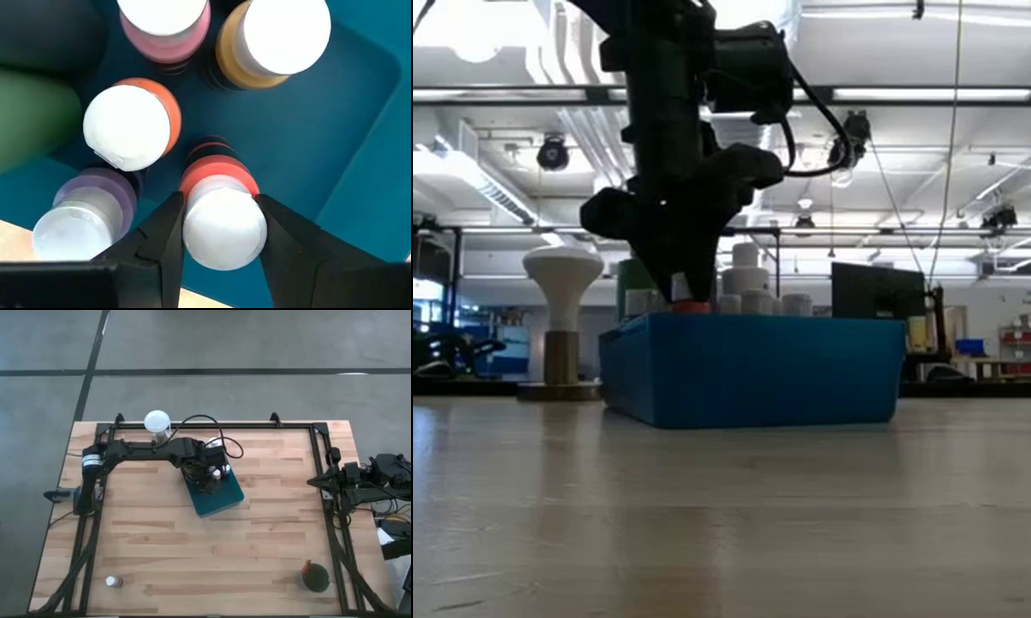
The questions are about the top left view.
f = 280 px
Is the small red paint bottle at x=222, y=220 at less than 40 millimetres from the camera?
no
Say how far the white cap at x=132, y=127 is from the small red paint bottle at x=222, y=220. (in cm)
4.1
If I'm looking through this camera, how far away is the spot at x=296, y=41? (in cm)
8.5
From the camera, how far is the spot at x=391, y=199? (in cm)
16.8
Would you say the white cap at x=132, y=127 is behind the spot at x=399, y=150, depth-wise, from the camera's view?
no
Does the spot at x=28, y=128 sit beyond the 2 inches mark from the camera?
yes
